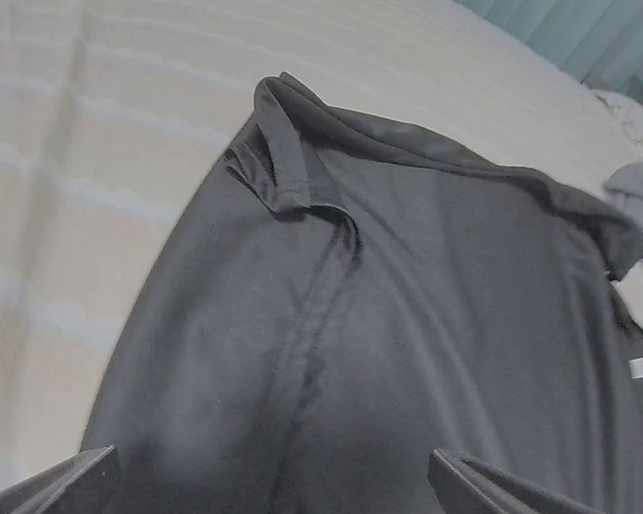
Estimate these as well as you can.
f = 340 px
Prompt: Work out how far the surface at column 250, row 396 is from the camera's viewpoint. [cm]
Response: 14.2 centimetres.

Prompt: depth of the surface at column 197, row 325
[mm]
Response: 150 millimetres.

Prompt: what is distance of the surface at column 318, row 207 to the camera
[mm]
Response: 214 millimetres.

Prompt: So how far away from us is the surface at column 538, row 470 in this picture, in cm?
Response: 17.2 centimetres.

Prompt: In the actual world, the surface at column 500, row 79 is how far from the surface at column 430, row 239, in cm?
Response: 51.0 centimetres.

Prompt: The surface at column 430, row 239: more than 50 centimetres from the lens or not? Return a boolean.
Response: False

